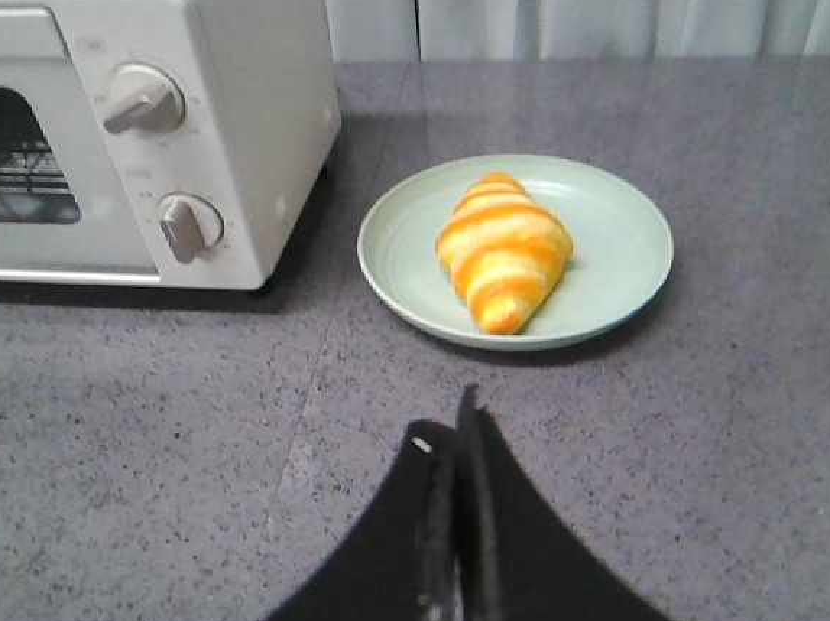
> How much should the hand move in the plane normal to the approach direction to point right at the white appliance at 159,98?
134 mm left; 32 mm up.
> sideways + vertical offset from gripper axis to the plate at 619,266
109 mm right; 81 mm down.
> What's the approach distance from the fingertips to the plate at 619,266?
328 mm.
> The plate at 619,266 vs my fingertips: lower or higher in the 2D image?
Higher.
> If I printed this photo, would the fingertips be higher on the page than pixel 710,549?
Yes.
